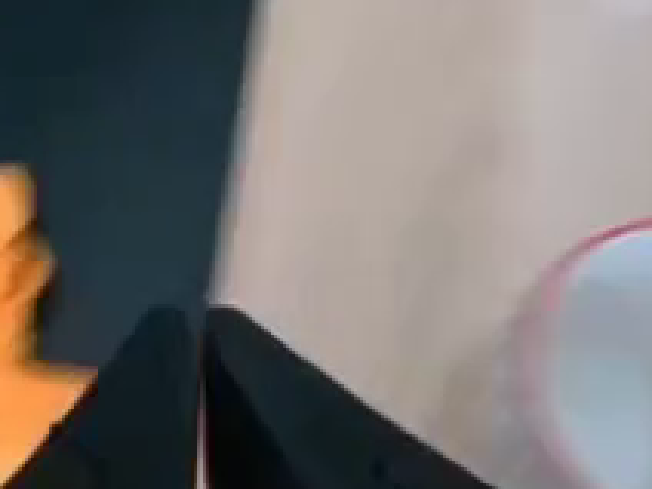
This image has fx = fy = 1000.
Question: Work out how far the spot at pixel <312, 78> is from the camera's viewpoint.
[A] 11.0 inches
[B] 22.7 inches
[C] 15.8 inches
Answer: [C] 15.8 inches

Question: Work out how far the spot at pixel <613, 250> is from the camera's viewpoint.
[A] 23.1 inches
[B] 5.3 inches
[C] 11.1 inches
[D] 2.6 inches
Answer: [C] 11.1 inches

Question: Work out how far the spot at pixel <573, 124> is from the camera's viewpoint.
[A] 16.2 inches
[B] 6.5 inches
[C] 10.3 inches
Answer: [A] 16.2 inches

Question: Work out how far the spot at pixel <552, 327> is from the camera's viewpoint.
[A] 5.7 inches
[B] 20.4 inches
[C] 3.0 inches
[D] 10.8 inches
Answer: [D] 10.8 inches

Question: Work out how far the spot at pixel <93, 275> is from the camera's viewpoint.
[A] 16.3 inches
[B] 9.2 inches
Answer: [A] 16.3 inches

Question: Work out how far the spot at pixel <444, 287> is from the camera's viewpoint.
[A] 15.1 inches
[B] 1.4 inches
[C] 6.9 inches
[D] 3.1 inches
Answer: [A] 15.1 inches

